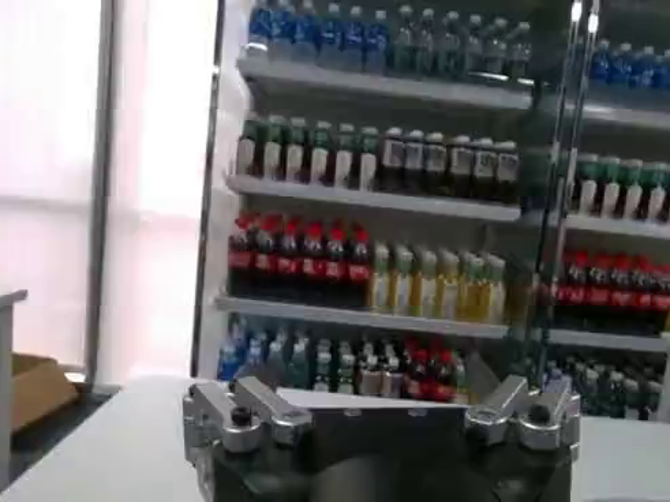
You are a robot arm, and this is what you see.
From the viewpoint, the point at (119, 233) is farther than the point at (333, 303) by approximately 0.6 m.
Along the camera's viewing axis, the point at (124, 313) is 2.0 m out.
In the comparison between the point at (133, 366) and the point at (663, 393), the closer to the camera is the point at (663, 393).
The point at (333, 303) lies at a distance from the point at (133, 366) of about 1.2 m.
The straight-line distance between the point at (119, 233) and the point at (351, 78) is 1.2 m.
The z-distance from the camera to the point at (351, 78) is 1.3 m.
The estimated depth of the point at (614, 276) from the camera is 1.4 m.
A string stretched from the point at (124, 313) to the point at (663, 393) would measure 2.0 m.
